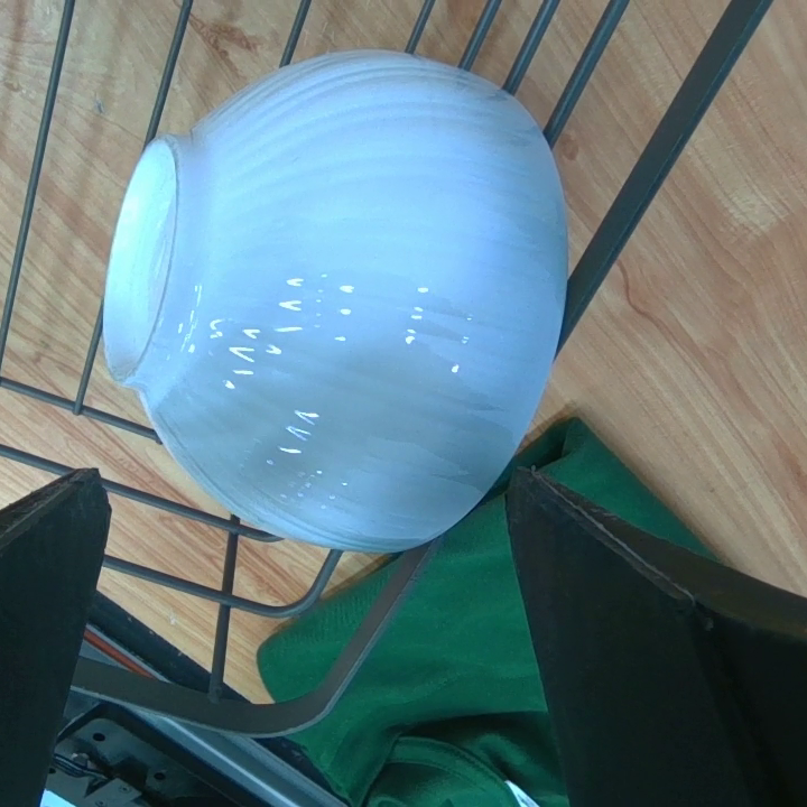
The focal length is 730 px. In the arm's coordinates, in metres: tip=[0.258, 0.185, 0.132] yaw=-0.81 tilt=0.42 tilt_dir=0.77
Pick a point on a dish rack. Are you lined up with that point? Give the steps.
Dish rack: pixel (109, 682)
Where the gripper would land: (304, 483)
Error right in the image ≈ -0.052 m
Error up in the image ≈ -0.068 m
Image right, in the arm's axes = (cos(yaw), sin(yaw)) = (cos(-0.81), sin(-0.81)) = (0.689, -0.724)
Image up, in the arm's axes = (-sin(yaw), cos(yaw)) = (0.724, 0.689)
Move = error right × image right + error up × image up = -0.052 × (0.689, -0.724) + (-0.068) × (0.724, 0.689) = (-0.085, -0.009) m
Goal = tip + move = (0.258, 0.185) + (-0.085, -0.009) = (0.173, 0.176) m
Distance to move = √((-0.085)² + (-0.009)²) = 0.085 m
Lined up (within 0.02 m)? 0.085 ≥ 0.02, so no
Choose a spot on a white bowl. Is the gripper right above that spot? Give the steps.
White bowl: pixel (339, 261)
Where the gripper would land: (304, 483)
Error right in the image ≈ 0.007 m
Error up in the image ≈ 0.048 m
Image right, in the arm's axes = (cos(yaw), sin(yaw)) = (cos(-0.81), sin(-0.81)) = (0.689, -0.724)
Image up, in the arm's axes = (-sin(yaw), cos(yaw)) = (0.724, 0.689)
Move = error right × image right + error up × image up = 0.007 × (0.689, -0.724) + 0.048 × (0.724, 0.689) = (0.040, 0.028) m
Goal = tip + move = (0.258, 0.185) + (0.040, 0.028) = (0.298, 0.213) m
Distance to move = √(0.040² + 0.028²) = 0.049 m
Lined up (within 0.02 m)? 0.049 ≥ 0.02, so no
